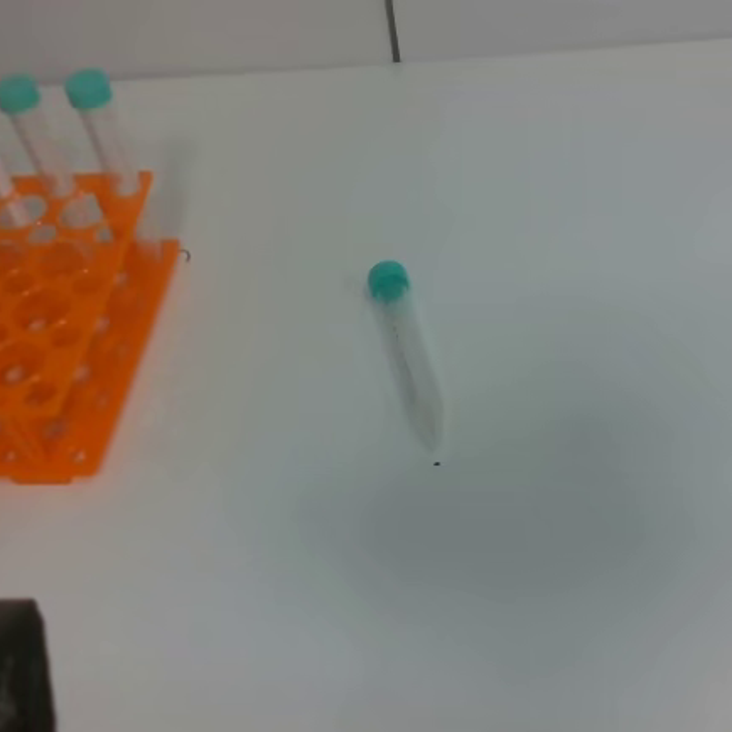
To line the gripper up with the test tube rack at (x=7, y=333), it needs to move 19.6 cm to the left.
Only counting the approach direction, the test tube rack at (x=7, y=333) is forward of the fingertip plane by 37.7 cm.
